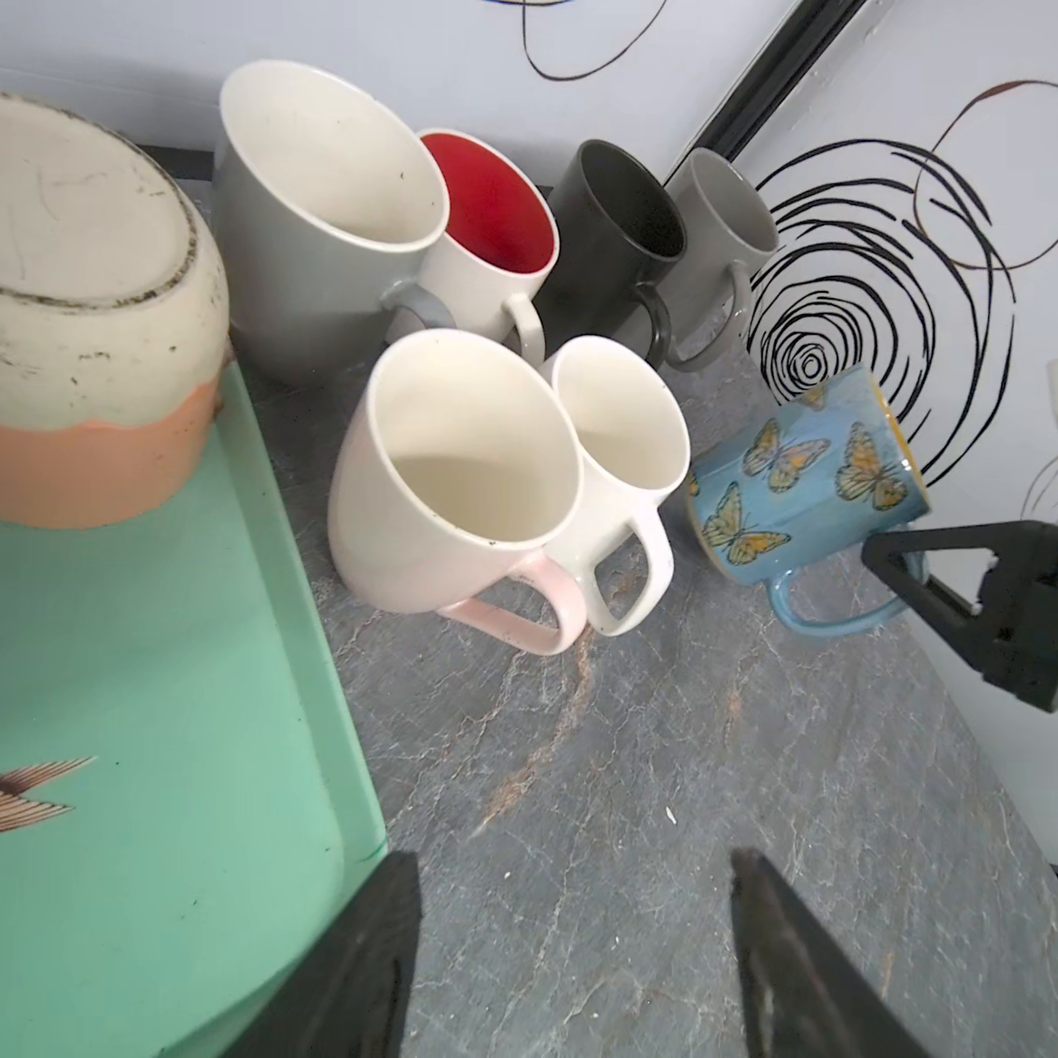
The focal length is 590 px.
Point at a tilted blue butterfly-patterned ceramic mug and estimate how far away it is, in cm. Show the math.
Position in the image: (798, 484)
Edges: (721, 572), (916, 466)
Apparent span = √((916 − 721)² + (572 − 466)²) = 222 px
Actual span ≈ 11.4 cm
Depth = focal length × actual span ÷ apparent span = 590 × 11.4 ÷ 222 = 30.3 cm
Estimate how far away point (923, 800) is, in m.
0.442
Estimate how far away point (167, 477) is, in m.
0.216
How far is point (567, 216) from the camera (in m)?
0.330
